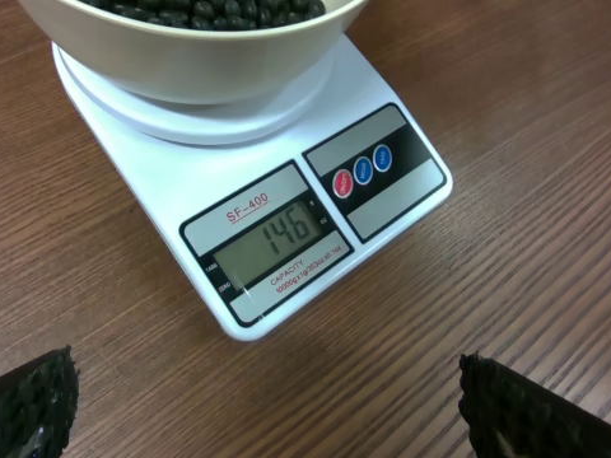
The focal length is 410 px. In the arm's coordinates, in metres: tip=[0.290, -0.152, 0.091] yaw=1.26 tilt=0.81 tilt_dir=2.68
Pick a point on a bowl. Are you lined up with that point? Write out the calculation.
Bowl: pixel (189, 51)
Going straight down, the gripper lands at: (240, 376)
Error right in the picture ≈ -0.027 m
Error up in the picture ≈ 0.096 m
Picture right, in the arm's axes = (cos(yaw), sin(yaw)) = (cos(1.26), sin(1.26)) = (0.306, 0.952)
Picture up, in the arm's axes = (-sin(yaw), cos(yaw)) = (-0.952, 0.306)
Move = error right · picture right + error up · picture up = -0.027 · (0.306, 0.952) + 0.096 · (-0.952, 0.306) = (-0.100, 0.004) m
Goal = tip + move = (0.290, -0.152) + (-0.100, 0.004) = (0.190, -0.148) m
Distance to move = √((-0.100)² + 0.004²) = 0.100 m
Lined up (within 0.02 m)? 0.100 ≥ 0.02, so no
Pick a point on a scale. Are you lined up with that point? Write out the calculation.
Scale: pixel (157, 166)
Going straight down, the gripper lands at: (240, 376)
Error right in the picture ≈ -0.045 m
Error up in the picture ≈ 0.093 m
Picture right, in the arm's axes = (cos(yaw), sin(yaw)) = (cos(1.26), sin(1.26)) = (0.306, 0.952)
Picture up, in the arm's axes = (-sin(yaw), cos(yaw)) = (-0.952, 0.306)
Move = error right · picture right + error up · picture up = -0.045 · (0.306, 0.952) + 0.093 · (-0.952, 0.306) = (-0.102, -0.014) m
Goal = tip + move = (0.290, -0.152) + (-0.102, -0.014) = (0.188, -0.166) m
Distance to move = √((-0.102)² + (-0.014)²) = 0.103 m
Lined up (within 0.02 m)? 0.103 ≥ 0.02, so no
